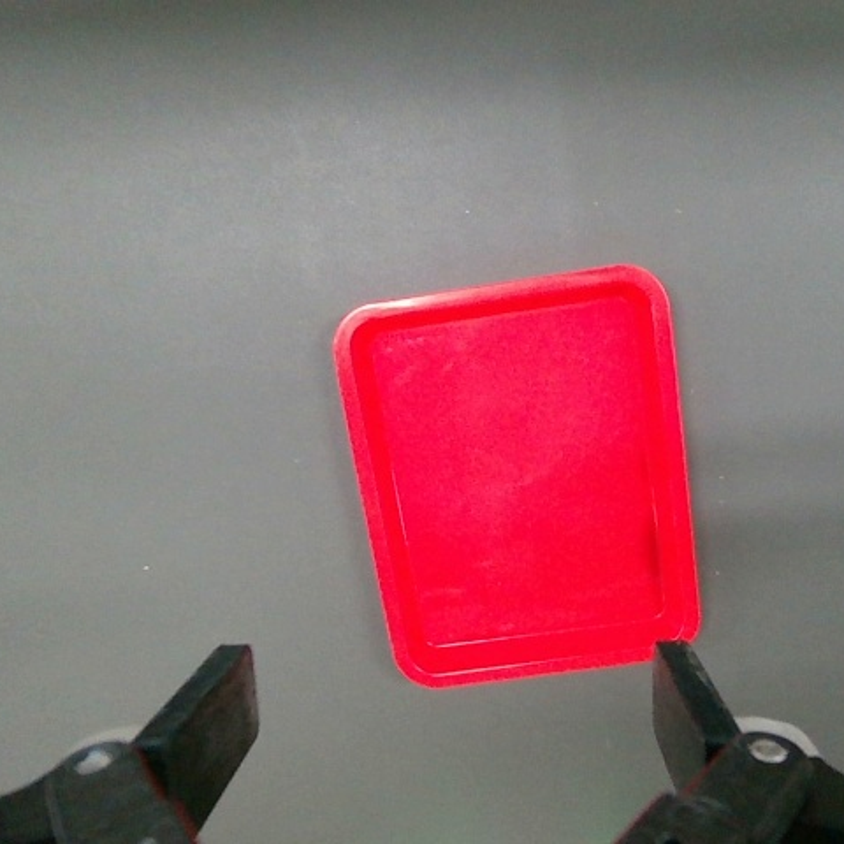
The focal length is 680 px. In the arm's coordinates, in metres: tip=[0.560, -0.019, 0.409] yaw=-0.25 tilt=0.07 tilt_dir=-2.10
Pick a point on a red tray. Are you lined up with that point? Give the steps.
Red tray: pixel (516, 408)
Going straight down, the gripper lands at: (498, 424)
Error right in the image ≈ 0.015 m
Error up in the image ≈ 0.013 m
Image right, in the arm's axes = (cos(yaw), sin(yaw)) = (cos(-0.25), sin(-0.25)) = (0.969, -0.247)
Image up, in the arm's axes = (-sin(yaw), cos(yaw)) = (0.247, 0.969)
Move = error right × image right + error up × image up = 0.015 × (0.969, -0.247) + 0.013 × (0.247, 0.969) = (0.018, 0.009) m
New position = tip + move = (0.560, -0.019) + (0.018, 0.009) = (0.578, -0.010) m
Length of the move = √(0.018² + 0.009²) = 0.02012 m
Lined up (within 0.02 m)? 0.02012 ≥ 0.02, so no
